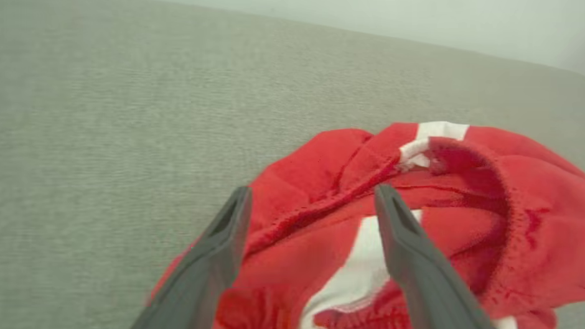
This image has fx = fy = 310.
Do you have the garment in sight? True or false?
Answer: True.
